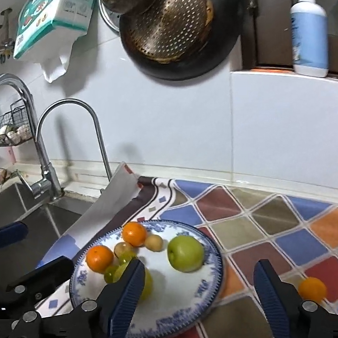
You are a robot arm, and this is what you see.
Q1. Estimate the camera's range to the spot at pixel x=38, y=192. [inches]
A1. 20.8in from the camera.

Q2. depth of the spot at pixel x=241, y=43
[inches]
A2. Looks like 13.7in.

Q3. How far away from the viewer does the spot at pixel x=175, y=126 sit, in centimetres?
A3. Its depth is about 41.8cm.

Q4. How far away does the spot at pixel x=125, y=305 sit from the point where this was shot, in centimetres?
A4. Approximately 8.0cm.

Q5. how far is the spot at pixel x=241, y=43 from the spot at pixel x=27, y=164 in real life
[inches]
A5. approx 37.1in

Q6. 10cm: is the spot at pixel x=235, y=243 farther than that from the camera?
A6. yes

